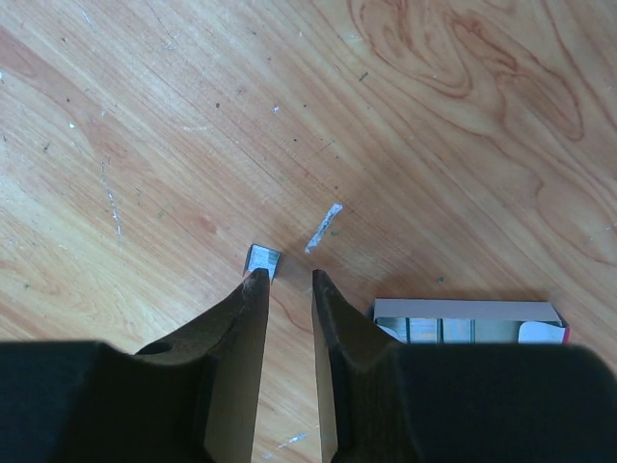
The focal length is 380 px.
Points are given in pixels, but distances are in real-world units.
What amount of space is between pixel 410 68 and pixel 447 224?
56mm

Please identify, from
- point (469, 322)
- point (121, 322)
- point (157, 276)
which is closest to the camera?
point (469, 322)

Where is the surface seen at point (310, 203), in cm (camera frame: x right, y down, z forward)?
(0.2, -1.0, 14.2)

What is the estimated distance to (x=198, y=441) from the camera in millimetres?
65

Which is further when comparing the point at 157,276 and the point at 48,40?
the point at 157,276

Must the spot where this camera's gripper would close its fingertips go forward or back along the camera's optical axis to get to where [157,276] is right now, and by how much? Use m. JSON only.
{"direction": "forward", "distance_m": 0.026}

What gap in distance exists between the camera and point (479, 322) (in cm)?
14.5

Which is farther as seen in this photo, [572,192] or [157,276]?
[157,276]

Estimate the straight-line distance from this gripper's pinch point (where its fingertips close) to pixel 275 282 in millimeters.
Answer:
17

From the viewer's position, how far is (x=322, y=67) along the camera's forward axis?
0.387 ft

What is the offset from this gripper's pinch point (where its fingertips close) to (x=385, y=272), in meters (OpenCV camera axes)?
(0.039, -0.002, 0.003)

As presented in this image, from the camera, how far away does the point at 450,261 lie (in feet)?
0.474

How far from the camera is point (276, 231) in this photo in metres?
0.151

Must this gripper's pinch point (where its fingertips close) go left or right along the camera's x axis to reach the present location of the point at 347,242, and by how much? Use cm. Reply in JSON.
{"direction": "right", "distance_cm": 2.3}

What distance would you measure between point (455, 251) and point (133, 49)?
5.31 inches

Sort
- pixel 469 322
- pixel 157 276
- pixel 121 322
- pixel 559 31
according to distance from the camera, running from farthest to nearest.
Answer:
1. pixel 121 322
2. pixel 157 276
3. pixel 469 322
4. pixel 559 31

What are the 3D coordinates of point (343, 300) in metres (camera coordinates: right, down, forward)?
(0.011, 0.021, 0.109)

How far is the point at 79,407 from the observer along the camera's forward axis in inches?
1.31

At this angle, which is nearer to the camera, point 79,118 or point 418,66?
point 418,66

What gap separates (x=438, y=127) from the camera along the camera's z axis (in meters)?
0.121

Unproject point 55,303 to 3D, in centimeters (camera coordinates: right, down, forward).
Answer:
(-13.3, 4.0, 19.7)

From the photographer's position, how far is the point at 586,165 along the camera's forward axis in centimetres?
11.8

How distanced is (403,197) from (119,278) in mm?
138

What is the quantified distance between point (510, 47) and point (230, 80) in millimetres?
86

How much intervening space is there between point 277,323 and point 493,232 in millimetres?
101

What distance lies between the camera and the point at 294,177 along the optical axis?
0.138 meters

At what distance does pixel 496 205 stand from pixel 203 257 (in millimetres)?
118
